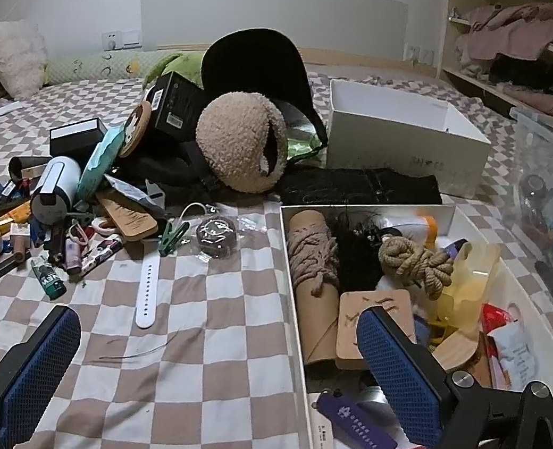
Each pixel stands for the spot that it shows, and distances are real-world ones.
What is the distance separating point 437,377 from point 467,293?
23.5cm

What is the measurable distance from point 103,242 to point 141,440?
25.5cm

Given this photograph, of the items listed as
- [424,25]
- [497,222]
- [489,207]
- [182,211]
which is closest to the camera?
[182,211]

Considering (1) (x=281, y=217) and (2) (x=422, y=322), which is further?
(1) (x=281, y=217)

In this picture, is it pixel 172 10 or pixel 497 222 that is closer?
pixel 497 222

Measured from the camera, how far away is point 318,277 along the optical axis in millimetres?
296

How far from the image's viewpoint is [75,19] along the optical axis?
38.03 inches

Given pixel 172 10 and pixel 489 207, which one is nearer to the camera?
pixel 489 207

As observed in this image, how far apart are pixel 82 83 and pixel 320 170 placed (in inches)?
39.07

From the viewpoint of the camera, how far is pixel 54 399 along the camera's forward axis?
0.202m

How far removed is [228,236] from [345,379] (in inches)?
8.12

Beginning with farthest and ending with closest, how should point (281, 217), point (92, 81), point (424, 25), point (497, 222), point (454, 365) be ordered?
point (424, 25)
point (92, 81)
point (497, 222)
point (281, 217)
point (454, 365)

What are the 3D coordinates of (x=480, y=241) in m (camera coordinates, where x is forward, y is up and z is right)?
(0.374, -0.024, 0.273)

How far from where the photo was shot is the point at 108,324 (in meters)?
0.280

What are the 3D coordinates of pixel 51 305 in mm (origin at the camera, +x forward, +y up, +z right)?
(286, -92, -238)

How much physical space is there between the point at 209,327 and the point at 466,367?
0.251 metres

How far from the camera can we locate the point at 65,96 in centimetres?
88.0

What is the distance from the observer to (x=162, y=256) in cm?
37.3

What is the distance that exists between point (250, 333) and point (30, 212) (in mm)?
387

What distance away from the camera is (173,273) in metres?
0.351

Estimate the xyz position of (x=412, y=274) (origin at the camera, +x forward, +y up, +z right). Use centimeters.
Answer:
(28.3, -4.6, 12.7)

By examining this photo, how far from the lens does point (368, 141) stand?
524 mm

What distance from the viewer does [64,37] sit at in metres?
1.001
